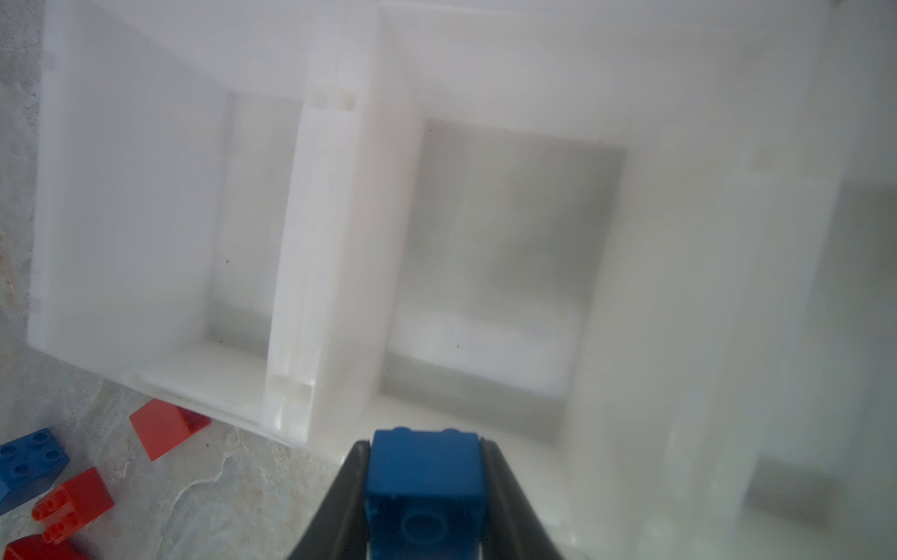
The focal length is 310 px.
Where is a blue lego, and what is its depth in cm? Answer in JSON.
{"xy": [425, 488], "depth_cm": 7.3}
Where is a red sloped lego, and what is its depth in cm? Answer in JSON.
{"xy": [79, 498], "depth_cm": 22.0}
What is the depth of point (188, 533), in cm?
22.1
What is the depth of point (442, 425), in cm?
17.1
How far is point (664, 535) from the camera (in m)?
0.085
